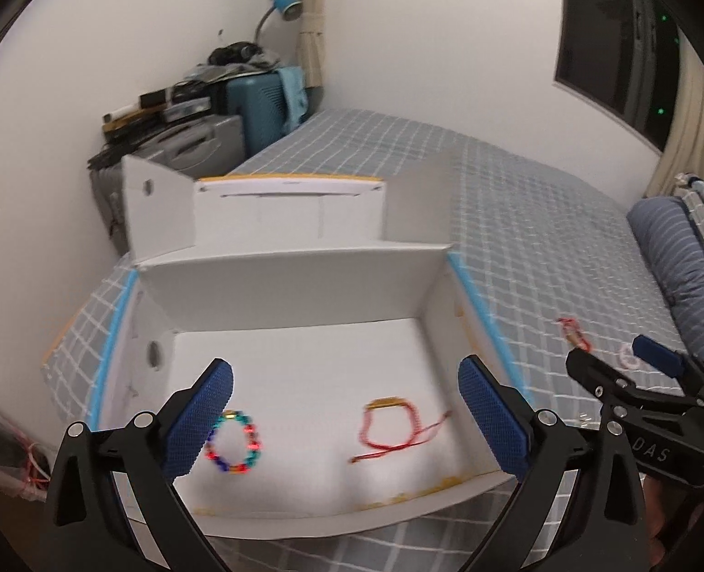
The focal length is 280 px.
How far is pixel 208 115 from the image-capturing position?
673 millimetres

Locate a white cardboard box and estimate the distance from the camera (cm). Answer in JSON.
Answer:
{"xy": [273, 277], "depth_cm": 26.9}

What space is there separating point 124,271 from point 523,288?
69.5cm

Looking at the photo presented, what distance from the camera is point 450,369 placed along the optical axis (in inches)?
11.37

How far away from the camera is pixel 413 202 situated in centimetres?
37.9

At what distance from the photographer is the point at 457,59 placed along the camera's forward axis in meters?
0.774

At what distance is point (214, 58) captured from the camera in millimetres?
627

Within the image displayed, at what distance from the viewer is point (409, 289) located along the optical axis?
1.052ft

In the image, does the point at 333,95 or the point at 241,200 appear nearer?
the point at 241,200

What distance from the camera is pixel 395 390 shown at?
0.294m

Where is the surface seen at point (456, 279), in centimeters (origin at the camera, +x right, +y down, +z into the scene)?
(10.7, -0.6, 27.3)

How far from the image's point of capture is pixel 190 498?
0.181m

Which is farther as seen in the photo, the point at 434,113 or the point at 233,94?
the point at 434,113

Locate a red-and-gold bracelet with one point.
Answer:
(575, 334)

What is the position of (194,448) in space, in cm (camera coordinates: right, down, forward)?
(-5.1, 5.4, 7.0)

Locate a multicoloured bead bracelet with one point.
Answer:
(235, 444)

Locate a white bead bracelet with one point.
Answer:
(627,356)

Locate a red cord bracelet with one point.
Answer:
(394, 425)

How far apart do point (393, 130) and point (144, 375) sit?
1.046 m

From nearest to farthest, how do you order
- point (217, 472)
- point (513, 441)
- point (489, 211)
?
1. point (513, 441)
2. point (217, 472)
3. point (489, 211)

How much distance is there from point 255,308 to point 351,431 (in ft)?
0.550

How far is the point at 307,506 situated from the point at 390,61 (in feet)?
4.307
